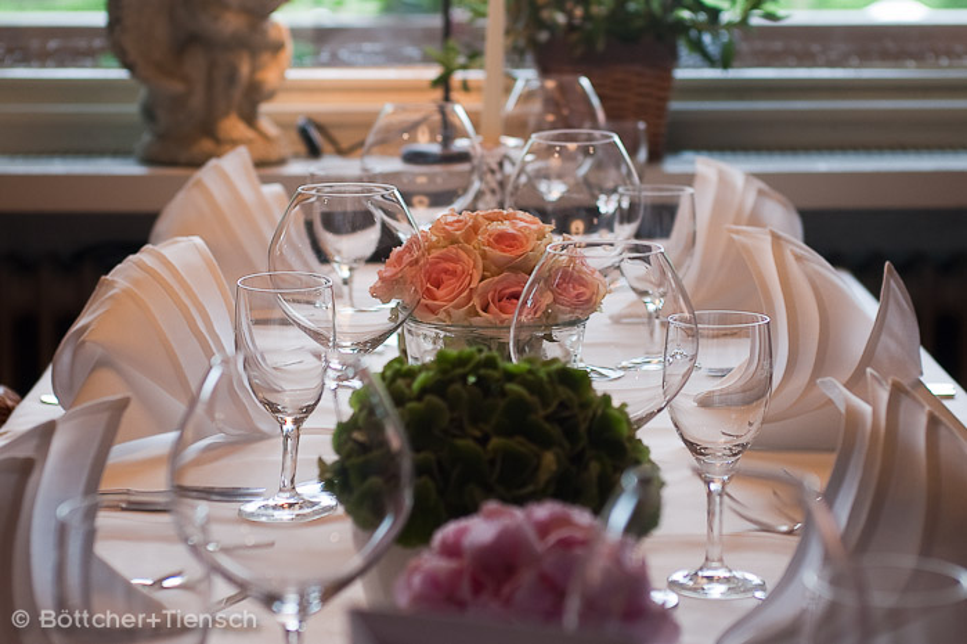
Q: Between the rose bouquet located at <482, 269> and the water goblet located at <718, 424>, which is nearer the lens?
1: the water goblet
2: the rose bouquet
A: 1: the water goblet
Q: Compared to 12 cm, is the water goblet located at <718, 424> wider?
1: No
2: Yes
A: 1: No
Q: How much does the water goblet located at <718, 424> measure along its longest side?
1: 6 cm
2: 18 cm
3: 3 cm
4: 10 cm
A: 2: 18 cm
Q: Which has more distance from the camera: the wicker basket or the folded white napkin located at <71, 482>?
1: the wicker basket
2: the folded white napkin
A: 1: the wicker basket
